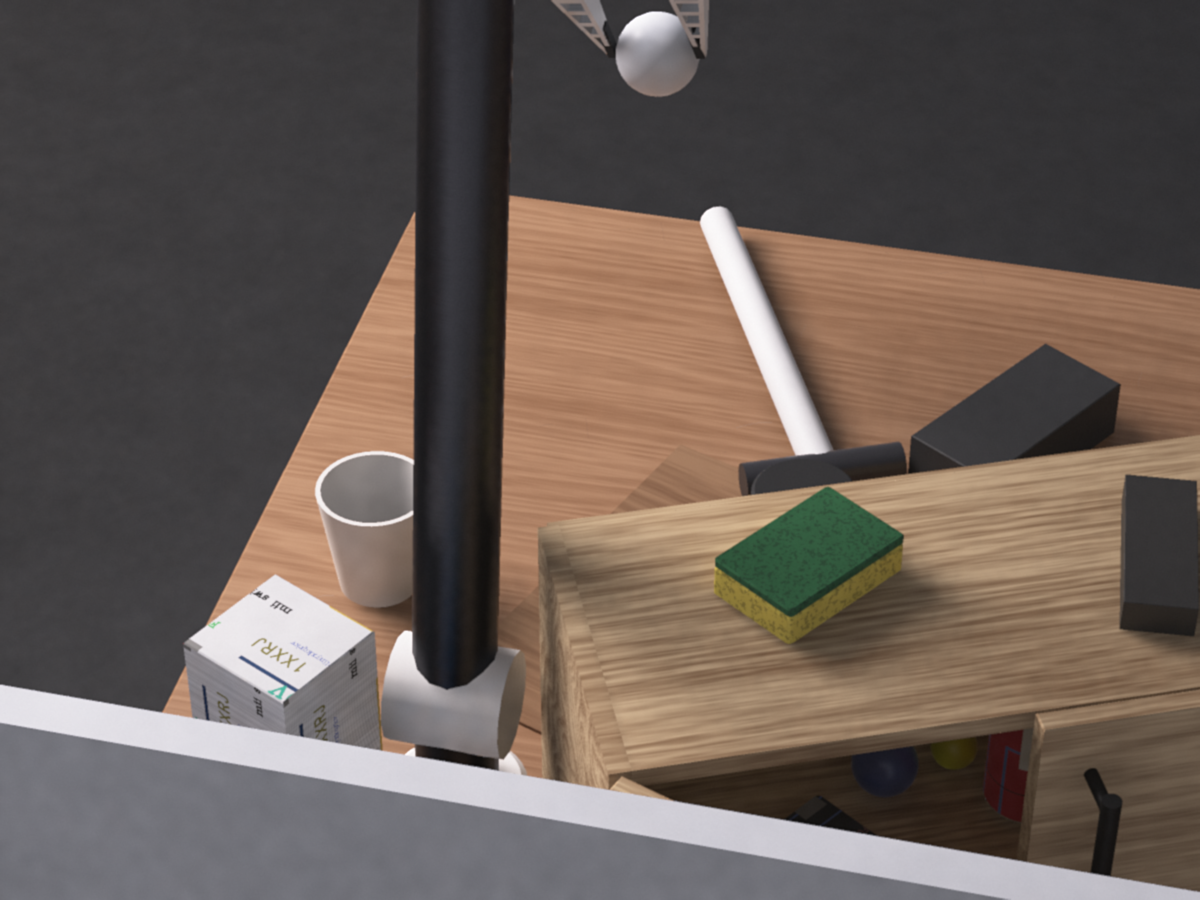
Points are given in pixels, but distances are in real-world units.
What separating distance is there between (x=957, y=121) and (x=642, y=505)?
179.5cm

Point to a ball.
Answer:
(886, 770)

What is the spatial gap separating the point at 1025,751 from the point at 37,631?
4.894 ft

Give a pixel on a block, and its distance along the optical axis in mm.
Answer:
(1159, 555), 1579 mm

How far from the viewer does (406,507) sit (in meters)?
1.91

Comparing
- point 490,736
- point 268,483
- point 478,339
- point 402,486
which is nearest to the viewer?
point 478,339

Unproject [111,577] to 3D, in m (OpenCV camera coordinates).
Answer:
(-0.499, 0.130, 3.004)

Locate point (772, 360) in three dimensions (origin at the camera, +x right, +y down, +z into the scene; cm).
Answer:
(12.0, -6.2, 205.4)

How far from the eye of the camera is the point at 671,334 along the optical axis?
6.960 feet

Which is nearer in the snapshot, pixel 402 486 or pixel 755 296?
pixel 402 486

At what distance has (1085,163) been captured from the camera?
3.59 metres

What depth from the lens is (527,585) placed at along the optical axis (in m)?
1.91

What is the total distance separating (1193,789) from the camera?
1.56 meters

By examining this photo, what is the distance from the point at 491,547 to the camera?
1.62 metres

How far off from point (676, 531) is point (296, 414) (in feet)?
5.35

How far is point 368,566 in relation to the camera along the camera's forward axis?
1.87m

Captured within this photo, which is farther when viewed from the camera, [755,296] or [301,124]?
[301,124]

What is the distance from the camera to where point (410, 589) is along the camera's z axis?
1.90 meters

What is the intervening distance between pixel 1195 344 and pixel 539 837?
43.43 inches
